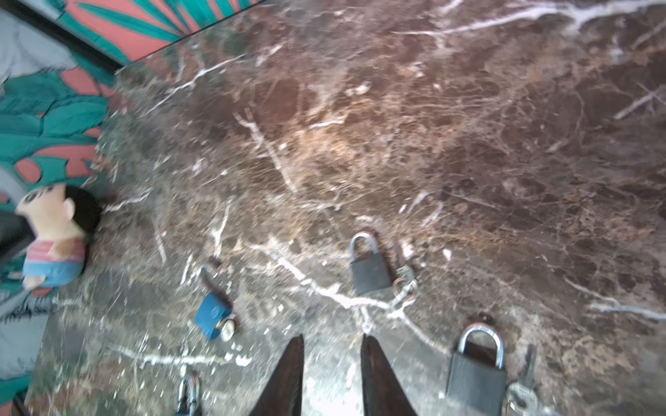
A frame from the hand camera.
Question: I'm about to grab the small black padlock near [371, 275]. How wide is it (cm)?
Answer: 2.9 centimeters

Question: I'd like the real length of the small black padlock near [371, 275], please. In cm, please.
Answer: 5.2 centimeters

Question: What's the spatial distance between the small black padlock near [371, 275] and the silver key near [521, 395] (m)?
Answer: 0.118 meters

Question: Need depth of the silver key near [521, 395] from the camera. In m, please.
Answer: 0.151 meters

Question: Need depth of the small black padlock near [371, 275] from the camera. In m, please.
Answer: 0.195 meters

